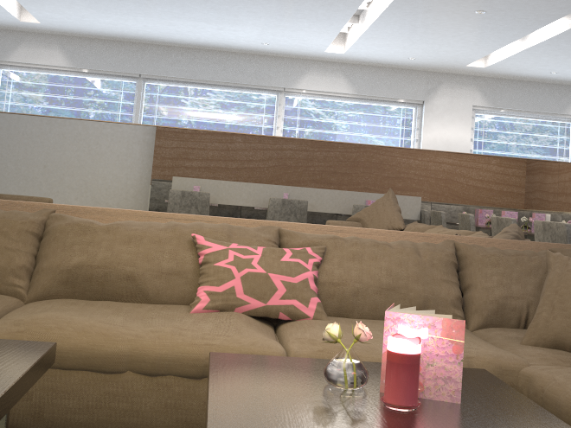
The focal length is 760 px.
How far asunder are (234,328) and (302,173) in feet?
2.80

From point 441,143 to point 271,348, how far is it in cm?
782

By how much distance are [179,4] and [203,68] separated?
87.0 inches

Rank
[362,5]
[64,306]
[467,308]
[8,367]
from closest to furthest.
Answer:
[8,367]
[64,306]
[467,308]
[362,5]

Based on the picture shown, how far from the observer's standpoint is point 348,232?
2941 millimetres

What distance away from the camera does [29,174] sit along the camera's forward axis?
2832 millimetres

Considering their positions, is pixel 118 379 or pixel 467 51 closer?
pixel 118 379

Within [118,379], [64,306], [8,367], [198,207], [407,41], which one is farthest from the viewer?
[407,41]

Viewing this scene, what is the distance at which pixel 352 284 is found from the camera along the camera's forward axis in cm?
258

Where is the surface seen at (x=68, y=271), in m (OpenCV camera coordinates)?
(-0.69, 0.18, 2.49)

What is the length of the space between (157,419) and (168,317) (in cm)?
37

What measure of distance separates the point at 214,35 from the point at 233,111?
1.30 metres

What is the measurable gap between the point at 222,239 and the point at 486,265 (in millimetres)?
923

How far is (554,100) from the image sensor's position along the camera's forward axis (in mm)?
9670

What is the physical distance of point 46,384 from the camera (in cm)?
202

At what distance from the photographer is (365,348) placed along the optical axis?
2.15 meters

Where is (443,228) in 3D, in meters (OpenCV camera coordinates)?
(0.61, 0.06, 2.98)

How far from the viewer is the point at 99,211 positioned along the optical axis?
2857 mm

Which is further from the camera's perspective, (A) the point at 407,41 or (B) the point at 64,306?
(A) the point at 407,41

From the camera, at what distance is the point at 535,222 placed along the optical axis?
3008 millimetres

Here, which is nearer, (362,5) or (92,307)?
(92,307)

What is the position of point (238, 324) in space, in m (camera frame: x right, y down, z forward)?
(-0.14, 0.32, 2.29)

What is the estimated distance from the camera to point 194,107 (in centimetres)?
932
